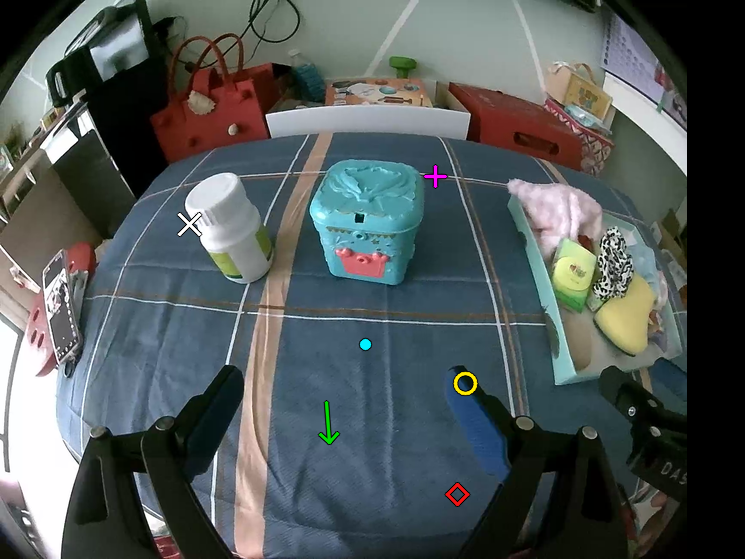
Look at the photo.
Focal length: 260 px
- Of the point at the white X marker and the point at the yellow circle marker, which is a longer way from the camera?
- the point at the white X marker
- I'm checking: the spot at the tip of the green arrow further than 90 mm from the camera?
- yes
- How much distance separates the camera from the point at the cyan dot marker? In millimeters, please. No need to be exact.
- roughly 206 mm
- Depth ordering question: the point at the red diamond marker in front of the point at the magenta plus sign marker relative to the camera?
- yes
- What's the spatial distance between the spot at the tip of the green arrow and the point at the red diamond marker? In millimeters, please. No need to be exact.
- roughly 103 mm
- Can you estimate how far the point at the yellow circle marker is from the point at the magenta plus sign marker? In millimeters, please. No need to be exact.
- roughly 307 mm
